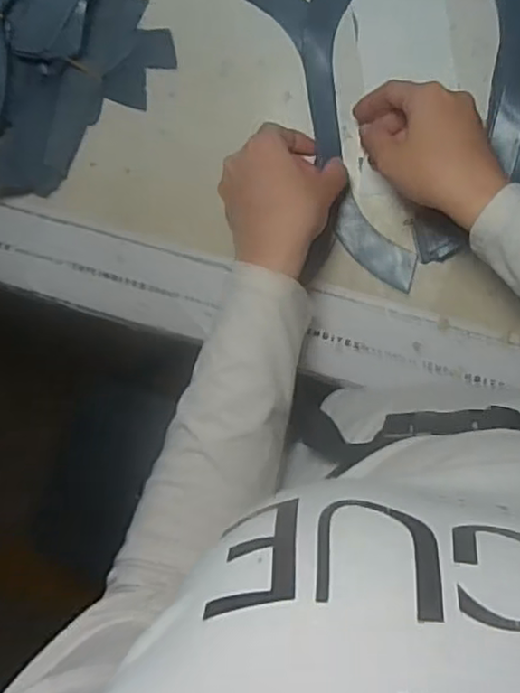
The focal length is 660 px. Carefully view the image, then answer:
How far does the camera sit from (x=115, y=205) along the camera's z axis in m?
0.51

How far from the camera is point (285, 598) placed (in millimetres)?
195

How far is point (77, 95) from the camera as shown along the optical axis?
490 mm

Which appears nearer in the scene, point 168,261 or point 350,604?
point 350,604

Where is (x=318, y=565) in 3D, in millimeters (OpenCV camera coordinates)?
(18, 63, 200)

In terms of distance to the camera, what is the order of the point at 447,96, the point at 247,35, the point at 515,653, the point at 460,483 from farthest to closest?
the point at 247,35, the point at 447,96, the point at 460,483, the point at 515,653

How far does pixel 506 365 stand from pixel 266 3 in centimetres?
31.5

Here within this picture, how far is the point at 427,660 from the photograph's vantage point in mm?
175

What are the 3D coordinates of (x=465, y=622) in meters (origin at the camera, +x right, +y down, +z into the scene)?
(0.056, 0.075, 0.182)

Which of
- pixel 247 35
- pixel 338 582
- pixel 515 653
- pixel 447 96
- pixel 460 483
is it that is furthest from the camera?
pixel 247 35

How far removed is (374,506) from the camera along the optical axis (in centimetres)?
21.8

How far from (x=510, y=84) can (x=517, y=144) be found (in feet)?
0.13

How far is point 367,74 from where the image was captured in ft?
1.49

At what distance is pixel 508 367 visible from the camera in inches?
17.57

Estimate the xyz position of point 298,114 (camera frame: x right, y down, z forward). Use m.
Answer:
(0.029, -0.169, 0.466)

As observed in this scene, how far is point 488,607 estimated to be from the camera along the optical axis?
0.18 metres

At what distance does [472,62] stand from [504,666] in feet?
1.29

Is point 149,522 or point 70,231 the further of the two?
point 70,231

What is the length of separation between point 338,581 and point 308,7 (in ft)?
1.35

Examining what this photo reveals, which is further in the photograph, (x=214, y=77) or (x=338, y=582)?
(x=214, y=77)

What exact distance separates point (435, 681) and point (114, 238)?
0.41 metres

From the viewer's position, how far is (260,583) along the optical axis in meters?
0.20

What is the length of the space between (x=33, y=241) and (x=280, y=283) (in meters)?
0.24
